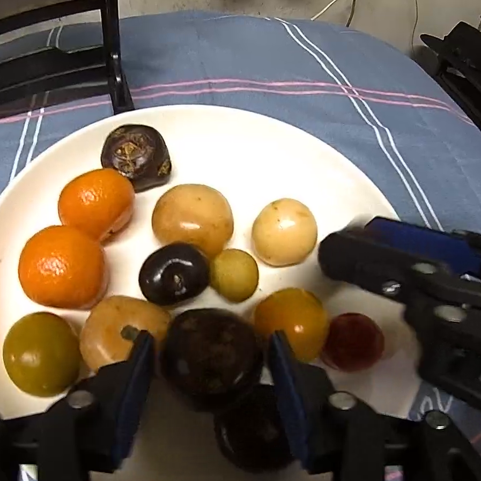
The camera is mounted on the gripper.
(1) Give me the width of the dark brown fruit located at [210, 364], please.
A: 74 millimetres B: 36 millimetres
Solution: B
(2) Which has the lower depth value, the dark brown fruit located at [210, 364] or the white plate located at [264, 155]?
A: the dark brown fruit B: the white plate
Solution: A
